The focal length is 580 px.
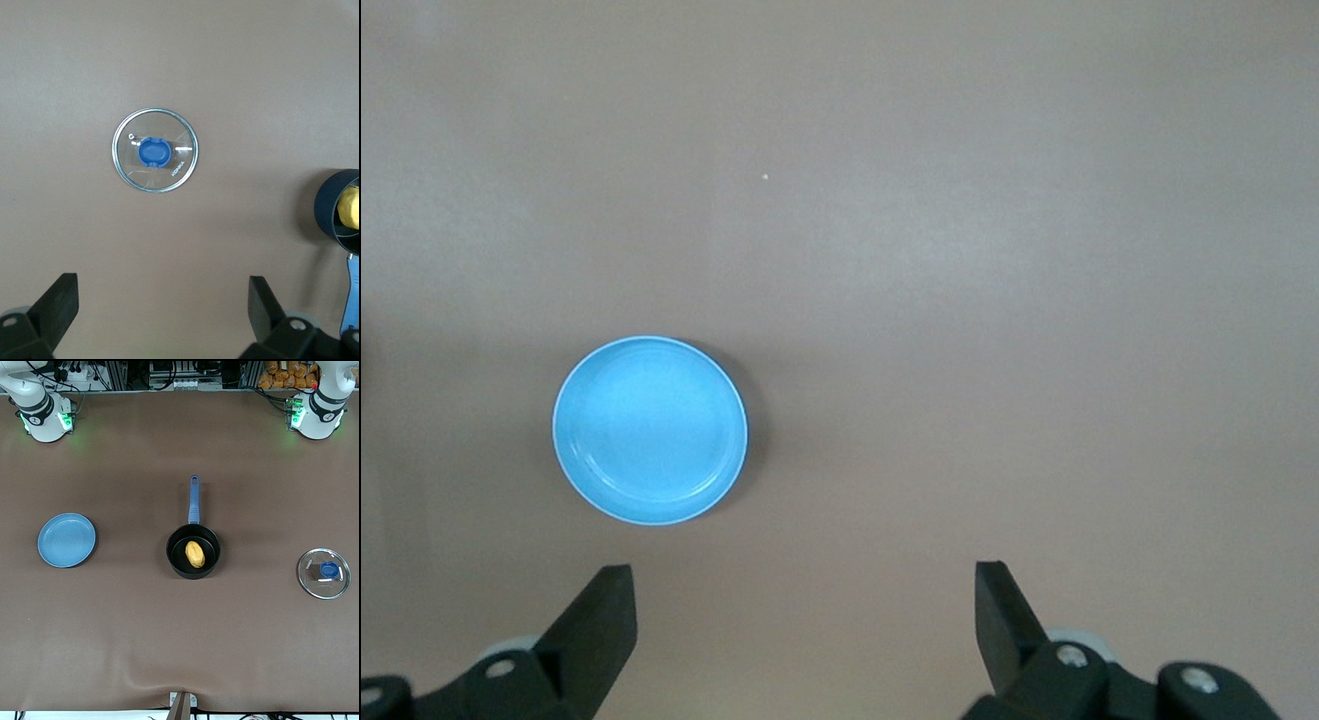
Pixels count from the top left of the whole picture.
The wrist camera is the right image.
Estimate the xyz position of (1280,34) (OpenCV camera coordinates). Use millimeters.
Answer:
(436, -327, 575)

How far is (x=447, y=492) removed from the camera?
0.615m

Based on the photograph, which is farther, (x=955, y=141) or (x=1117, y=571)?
(x=1117, y=571)

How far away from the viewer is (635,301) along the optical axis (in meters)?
0.594

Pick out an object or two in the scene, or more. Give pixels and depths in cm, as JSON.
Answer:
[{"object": "plate", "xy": [652, 429], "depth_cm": 60.5}]

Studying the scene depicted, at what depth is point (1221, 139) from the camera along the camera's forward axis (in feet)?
1.924

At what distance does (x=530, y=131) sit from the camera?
569mm

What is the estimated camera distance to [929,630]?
648mm

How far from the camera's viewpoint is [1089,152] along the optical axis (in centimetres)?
58.5

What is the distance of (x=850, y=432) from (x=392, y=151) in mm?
538

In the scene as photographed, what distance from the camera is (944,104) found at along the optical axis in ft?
1.889

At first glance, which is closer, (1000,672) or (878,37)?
(1000,672)

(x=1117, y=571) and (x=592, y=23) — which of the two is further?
(x=1117, y=571)

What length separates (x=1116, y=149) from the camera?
58.5 centimetres

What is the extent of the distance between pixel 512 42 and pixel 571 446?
15.79 inches

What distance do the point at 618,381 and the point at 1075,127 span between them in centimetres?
53.3

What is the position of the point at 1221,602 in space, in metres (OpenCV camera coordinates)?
(0.429, 0.272, 0.652)

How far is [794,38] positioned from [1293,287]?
1.895 ft
